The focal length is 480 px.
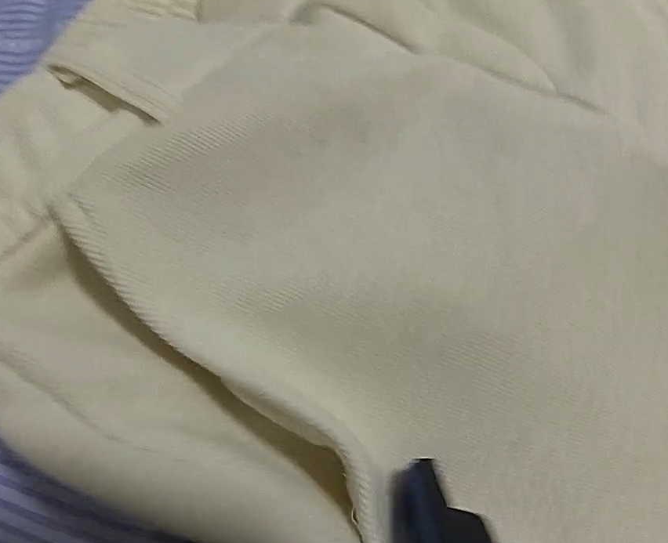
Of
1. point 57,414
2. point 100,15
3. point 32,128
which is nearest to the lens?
point 57,414

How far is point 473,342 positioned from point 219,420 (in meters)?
0.069

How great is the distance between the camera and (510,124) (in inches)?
5.78

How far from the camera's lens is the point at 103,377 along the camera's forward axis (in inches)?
3.95

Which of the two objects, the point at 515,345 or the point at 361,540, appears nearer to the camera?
the point at 361,540

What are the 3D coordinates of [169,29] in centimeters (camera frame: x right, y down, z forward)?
(-5.7, -8.8, 15.0)

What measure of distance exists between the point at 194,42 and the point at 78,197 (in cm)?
6.9

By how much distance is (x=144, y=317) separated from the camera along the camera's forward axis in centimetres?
10.6

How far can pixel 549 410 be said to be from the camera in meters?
0.124

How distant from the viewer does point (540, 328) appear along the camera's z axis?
0.128 m

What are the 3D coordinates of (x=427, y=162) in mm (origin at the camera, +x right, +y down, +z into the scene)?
(27, -32, 136)

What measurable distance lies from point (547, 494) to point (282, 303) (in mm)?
91

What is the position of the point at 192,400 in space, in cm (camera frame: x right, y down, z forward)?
(-3.3, 2.9, 10.6)

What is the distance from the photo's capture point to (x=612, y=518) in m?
0.116

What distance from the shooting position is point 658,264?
0.139 metres

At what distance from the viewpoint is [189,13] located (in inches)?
6.51

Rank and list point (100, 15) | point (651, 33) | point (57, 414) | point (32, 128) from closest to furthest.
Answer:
point (57, 414)
point (32, 128)
point (100, 15)
point (651, 33)

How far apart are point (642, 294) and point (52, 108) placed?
0.627ft

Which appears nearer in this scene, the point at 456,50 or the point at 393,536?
the point at 393,536

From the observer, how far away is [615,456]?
0.400 ft

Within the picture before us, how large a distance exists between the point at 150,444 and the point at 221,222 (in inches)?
2.21
